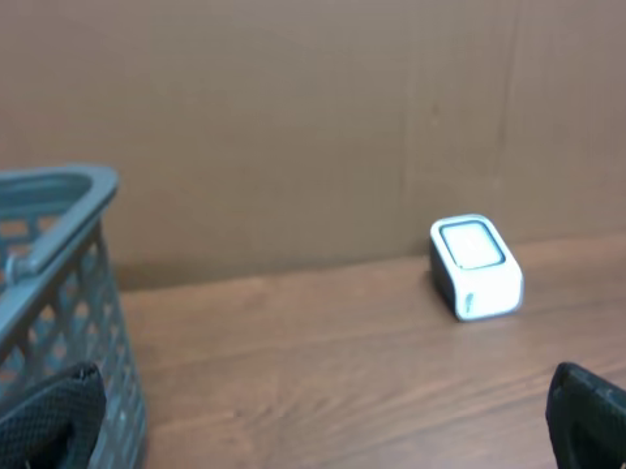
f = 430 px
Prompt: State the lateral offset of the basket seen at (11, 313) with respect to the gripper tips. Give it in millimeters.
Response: 141 mm to the left

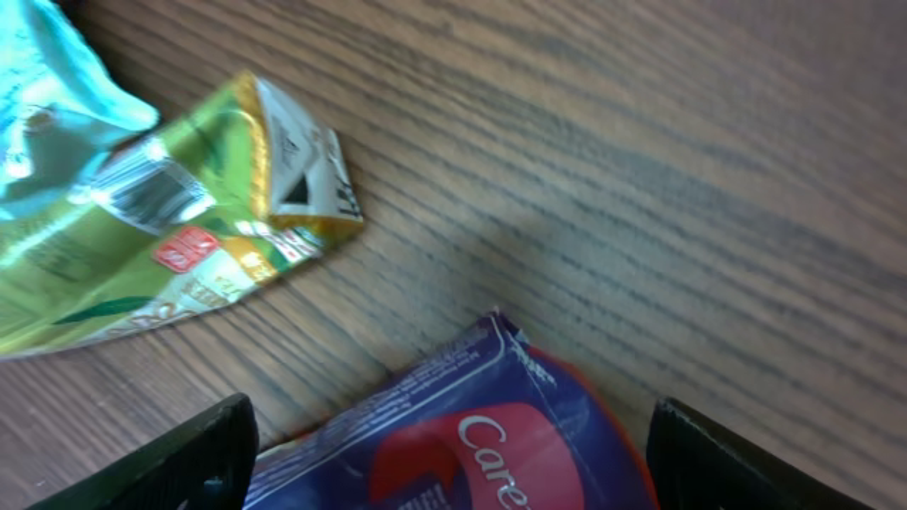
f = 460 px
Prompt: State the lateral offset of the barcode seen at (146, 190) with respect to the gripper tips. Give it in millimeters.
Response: 72 mm to the left

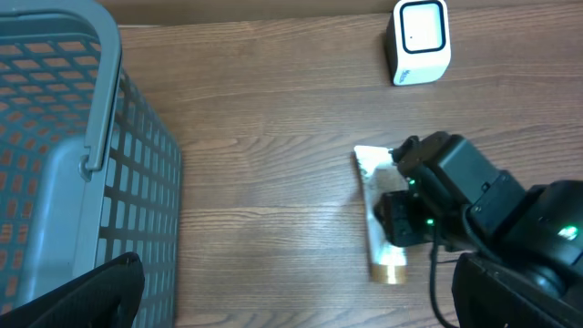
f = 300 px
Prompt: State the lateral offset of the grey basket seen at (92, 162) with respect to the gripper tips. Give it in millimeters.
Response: 154 mm to the left

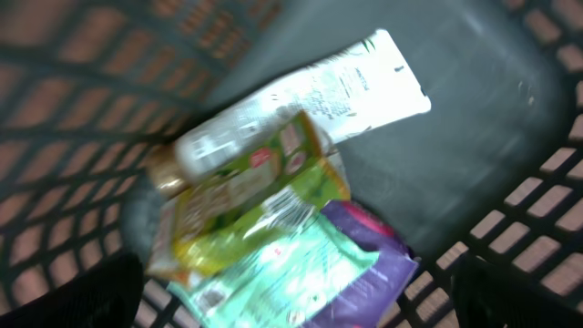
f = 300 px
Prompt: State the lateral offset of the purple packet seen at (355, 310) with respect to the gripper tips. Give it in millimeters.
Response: 45 mm to the right

